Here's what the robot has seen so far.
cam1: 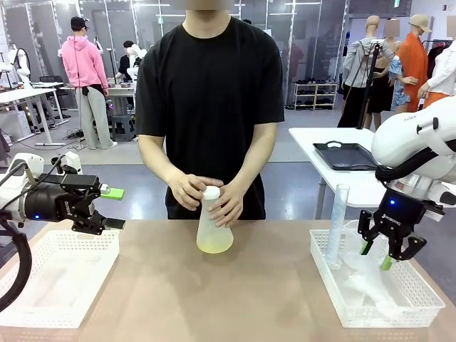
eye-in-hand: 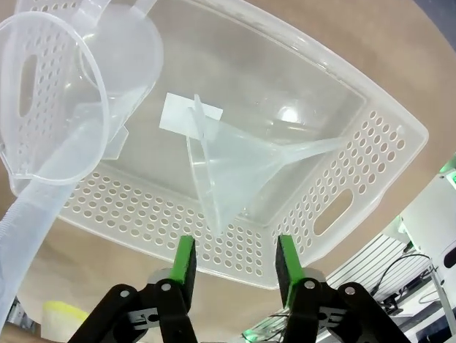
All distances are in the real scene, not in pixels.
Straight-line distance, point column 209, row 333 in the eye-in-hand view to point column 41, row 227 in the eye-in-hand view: 523 mm.
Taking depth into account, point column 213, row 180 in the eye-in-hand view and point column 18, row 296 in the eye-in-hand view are 766 mm apart.
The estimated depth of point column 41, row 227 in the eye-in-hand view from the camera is 138 mm.
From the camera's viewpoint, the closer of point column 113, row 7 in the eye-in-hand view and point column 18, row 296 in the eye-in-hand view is point column 113, row 7 in the eye-in-hand view.
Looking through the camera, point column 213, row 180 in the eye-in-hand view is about 261 mm away.
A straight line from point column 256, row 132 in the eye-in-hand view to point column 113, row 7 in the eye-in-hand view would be 167 mm long.
